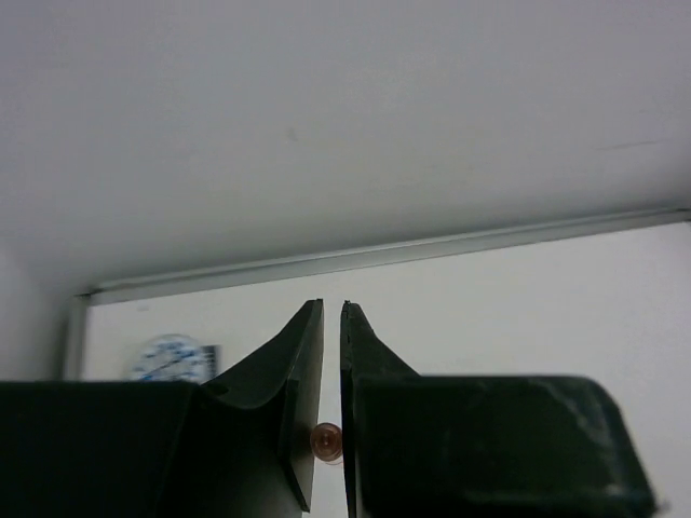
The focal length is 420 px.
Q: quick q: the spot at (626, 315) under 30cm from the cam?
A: no
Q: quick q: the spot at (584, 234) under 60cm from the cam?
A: no
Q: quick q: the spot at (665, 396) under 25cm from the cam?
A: no
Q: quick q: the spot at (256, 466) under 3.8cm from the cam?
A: no
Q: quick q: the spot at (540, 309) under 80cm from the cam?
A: yes
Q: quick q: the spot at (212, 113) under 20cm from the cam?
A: no
